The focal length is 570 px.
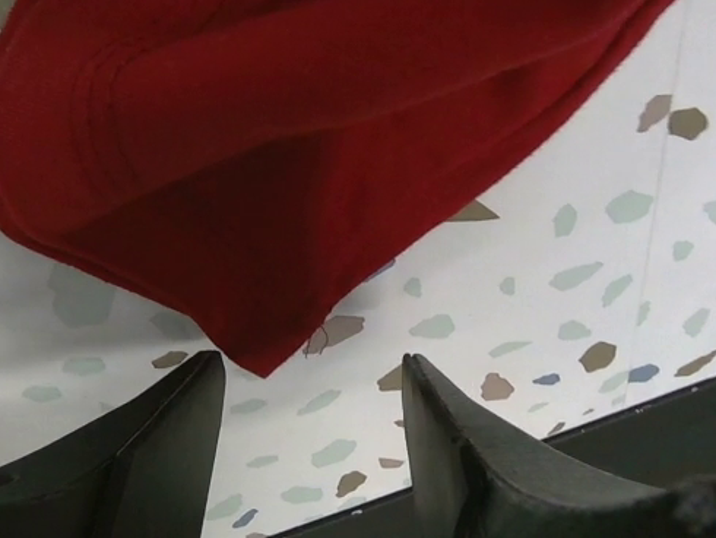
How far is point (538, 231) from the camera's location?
0.16 m

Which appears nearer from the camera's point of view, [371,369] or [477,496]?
[477,496]

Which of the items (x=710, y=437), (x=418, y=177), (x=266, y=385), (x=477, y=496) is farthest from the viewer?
(x=710, y=437)

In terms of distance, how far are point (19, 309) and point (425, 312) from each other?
110 millimetres

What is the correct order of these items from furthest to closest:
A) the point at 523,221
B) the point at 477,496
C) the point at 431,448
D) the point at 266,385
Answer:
the point at 266,385 > the point at 523,221 > the point at 431,448 > the point at 477,496

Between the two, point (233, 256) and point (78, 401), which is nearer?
point (233, 256)

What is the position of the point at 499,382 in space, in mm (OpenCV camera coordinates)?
(52, 42, 211)

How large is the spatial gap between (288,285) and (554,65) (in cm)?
7.9

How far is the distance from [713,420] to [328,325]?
0.709 ft

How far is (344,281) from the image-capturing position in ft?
0.50

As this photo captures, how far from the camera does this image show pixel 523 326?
0.630 ft

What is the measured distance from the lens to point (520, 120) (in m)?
0.13

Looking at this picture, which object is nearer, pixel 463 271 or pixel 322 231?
pixel 322 231

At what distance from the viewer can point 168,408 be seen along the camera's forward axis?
0.331 feet

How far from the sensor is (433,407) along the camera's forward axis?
0.10 m

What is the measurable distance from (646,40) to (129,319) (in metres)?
0.14

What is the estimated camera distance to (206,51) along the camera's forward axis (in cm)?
10.0

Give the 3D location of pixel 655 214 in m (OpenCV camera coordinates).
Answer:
(0.088, -0.016, 0.170)

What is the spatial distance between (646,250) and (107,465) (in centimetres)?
16.5

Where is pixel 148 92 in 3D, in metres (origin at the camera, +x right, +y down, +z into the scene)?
(-0.037, -0.031, 0.099)

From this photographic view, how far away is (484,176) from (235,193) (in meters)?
0.06

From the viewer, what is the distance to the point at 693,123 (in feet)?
0.49

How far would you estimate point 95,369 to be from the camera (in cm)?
15.6
